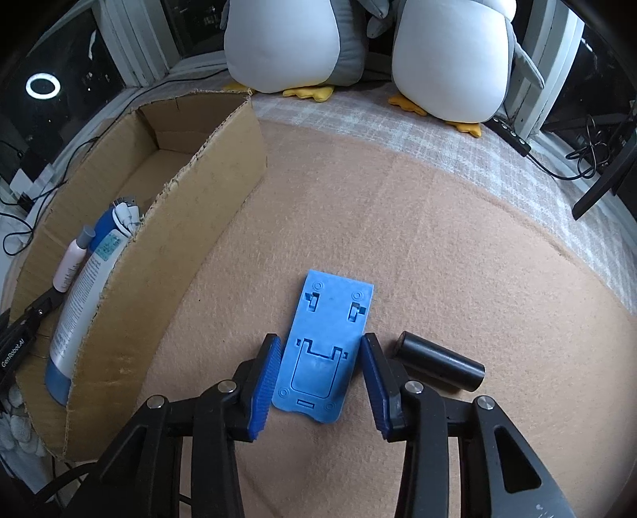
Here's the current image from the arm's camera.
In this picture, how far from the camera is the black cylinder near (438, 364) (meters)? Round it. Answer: 0.11 meters or so.
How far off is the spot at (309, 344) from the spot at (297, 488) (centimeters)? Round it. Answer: Straight line: 9 centimeters.
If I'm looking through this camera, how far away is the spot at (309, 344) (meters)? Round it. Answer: It's roughly 0.12 meters from the lens.
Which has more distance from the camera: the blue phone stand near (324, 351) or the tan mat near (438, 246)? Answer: The tan mat, it's more distant.
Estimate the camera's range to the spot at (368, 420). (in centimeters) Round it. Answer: About 11 centimeters from the camera.
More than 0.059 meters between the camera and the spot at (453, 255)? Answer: yes
